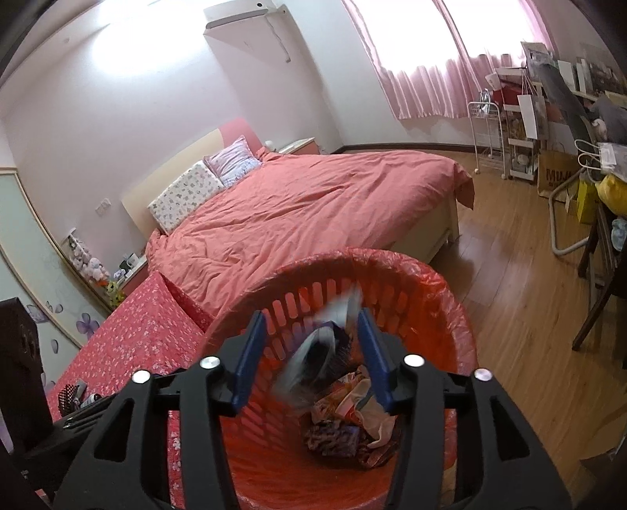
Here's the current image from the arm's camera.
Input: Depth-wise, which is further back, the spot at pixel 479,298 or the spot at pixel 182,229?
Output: spot at pixel 182,229
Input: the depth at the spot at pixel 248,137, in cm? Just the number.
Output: 212.1
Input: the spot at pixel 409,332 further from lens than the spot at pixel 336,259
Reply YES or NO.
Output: NO
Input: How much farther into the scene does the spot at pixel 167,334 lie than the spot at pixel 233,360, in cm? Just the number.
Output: 20.9
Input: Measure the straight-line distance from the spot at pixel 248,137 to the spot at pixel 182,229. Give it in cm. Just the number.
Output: 114.7
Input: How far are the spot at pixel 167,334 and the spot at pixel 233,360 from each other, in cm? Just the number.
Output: 28.6
